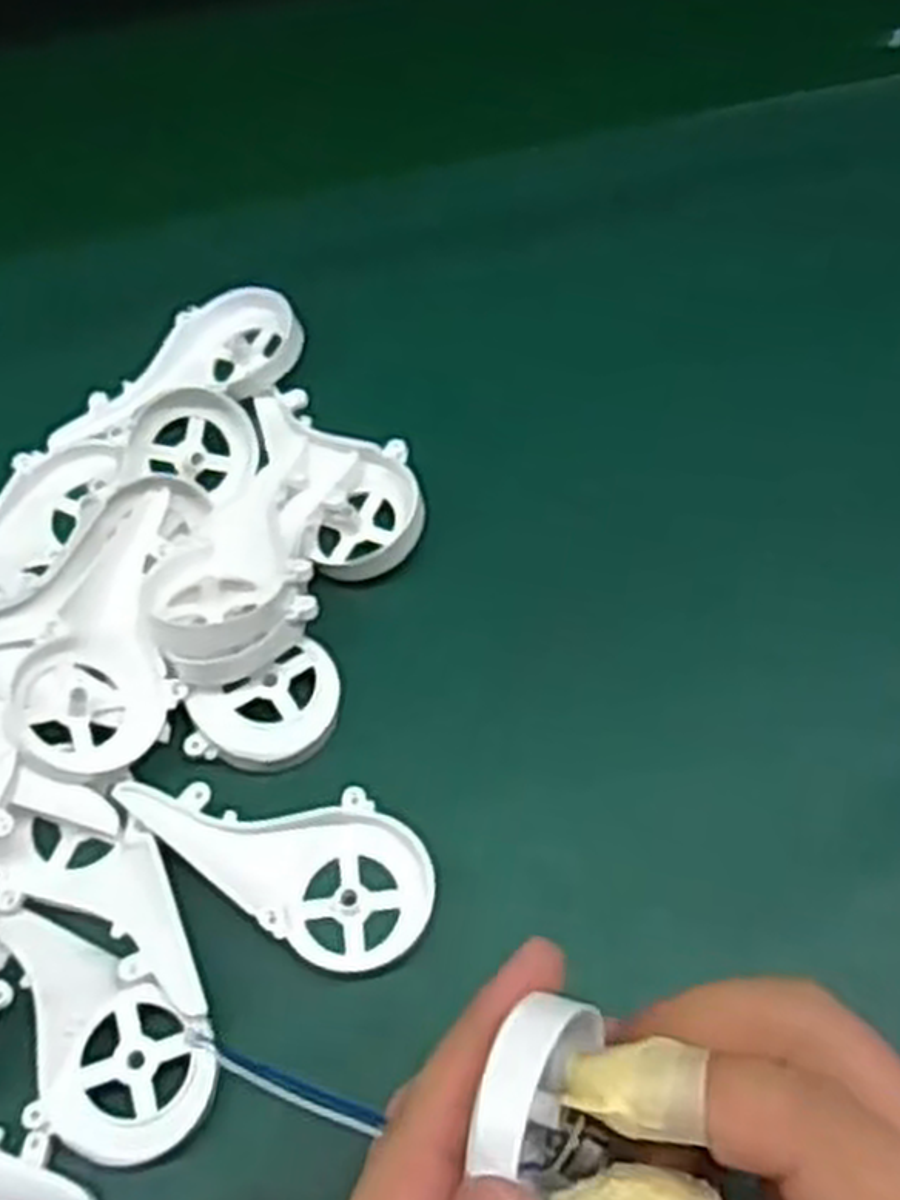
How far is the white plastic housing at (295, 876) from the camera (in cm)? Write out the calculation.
Opposite edges: (127, 780), (379, 971)
Physical size ≈ 9.3 cm
Apparent size = sqrt((379 - 127)^2 + (971 - 780)^2) = 316 px
Focal length ≈ 1220 px
Distance = focal length * physical size / apparent size = 1220 * 9.3 / 316 = 35.9 cm
